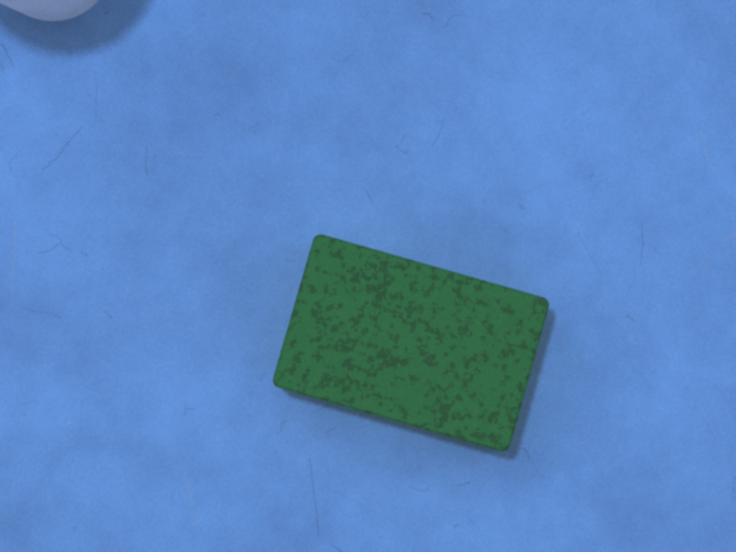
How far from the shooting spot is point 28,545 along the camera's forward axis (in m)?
0.770

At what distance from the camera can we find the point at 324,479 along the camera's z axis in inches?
30.40

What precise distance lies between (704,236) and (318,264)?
6.78 inches

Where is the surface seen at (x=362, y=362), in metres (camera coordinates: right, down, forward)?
(-0.002, 0.036, 0.742)

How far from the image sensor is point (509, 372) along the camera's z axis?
29.19 inches

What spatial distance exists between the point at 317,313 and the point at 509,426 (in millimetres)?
93

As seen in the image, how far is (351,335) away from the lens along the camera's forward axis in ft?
2.436

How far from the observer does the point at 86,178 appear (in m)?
0.781

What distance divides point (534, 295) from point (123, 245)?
182mm

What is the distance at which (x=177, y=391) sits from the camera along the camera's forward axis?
2.542 ft

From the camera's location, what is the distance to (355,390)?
2.431 ft

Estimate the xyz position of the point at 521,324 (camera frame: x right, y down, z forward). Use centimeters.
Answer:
(6.4, 2.0, 74.3)

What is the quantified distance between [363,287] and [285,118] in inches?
3.58

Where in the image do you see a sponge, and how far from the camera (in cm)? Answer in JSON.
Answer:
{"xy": [411, 342], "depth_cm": 74.2}

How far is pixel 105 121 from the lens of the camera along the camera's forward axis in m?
0.783
